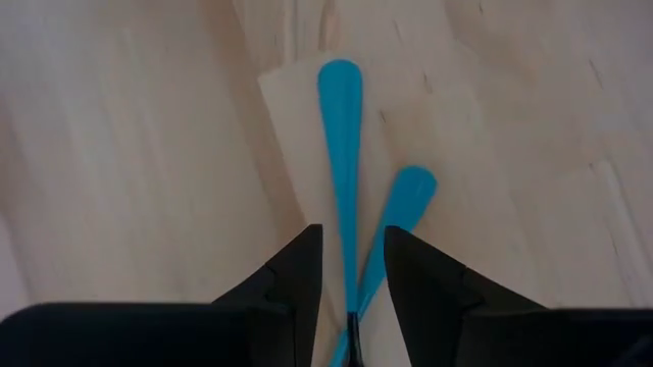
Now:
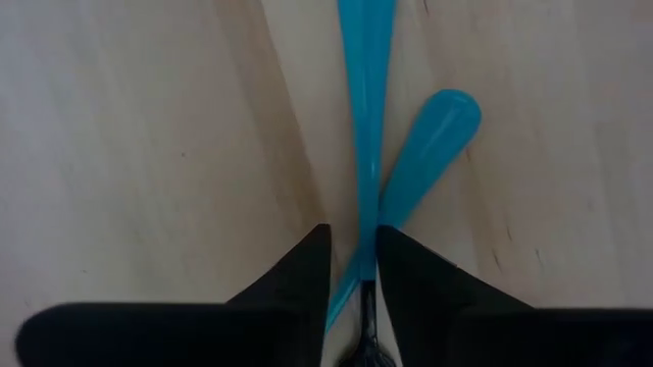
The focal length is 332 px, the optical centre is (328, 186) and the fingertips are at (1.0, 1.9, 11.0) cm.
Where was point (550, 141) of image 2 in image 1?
[479, 205]
